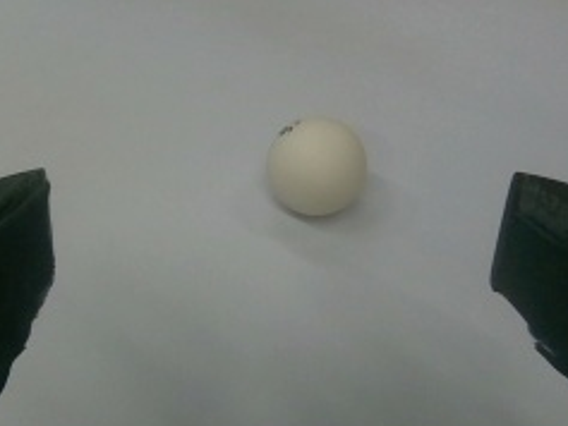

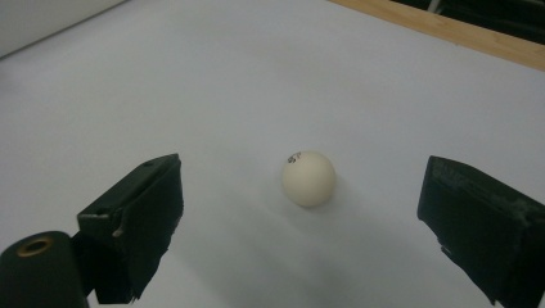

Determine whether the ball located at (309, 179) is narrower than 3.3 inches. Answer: yes
